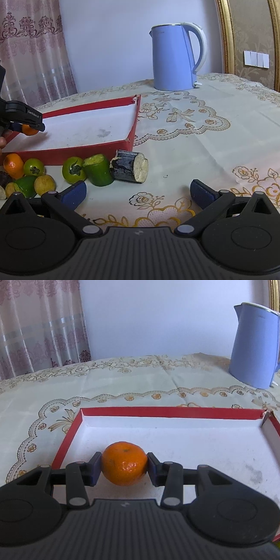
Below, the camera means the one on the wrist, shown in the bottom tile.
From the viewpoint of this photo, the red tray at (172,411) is nine inches away.
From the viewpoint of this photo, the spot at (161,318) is thirty-four inches away.
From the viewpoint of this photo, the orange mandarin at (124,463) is five inches away.
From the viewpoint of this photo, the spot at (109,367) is seventeen inches away.
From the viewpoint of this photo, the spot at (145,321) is thirty-five inches away.
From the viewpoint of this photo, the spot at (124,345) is forty inches away.
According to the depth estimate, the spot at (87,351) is forty-four inches from the camera.
